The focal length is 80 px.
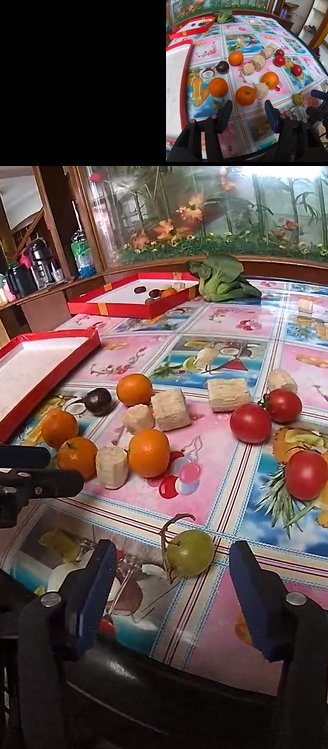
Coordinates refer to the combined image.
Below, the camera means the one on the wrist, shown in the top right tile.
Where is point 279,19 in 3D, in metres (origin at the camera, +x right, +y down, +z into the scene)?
(0.627, -1.194, 1.027)

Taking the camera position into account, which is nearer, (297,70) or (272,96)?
(272,96)

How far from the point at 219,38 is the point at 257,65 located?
0.190 metres

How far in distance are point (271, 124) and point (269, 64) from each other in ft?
0.538

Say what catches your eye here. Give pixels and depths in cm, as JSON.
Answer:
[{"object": "orange", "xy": [245, 95], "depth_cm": 11.7}, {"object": "table", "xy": [295, 46], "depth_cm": 31.5}]

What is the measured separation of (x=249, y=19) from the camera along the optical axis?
434 millimetres

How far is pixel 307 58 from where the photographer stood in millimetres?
281

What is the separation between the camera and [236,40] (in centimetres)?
24.4

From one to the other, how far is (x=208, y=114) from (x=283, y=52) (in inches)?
10.16

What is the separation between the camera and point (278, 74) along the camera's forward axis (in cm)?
18.9

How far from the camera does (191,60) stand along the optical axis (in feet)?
0.582

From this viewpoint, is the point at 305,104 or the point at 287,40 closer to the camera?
the point at 305,104

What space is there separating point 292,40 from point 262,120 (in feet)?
1.496

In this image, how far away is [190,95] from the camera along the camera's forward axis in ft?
0.425

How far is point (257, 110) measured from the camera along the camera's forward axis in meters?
0.135

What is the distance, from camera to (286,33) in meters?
0.401

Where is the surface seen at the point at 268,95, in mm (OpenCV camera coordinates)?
(45, 30, 155)

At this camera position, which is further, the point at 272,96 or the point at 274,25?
the point at 274,25
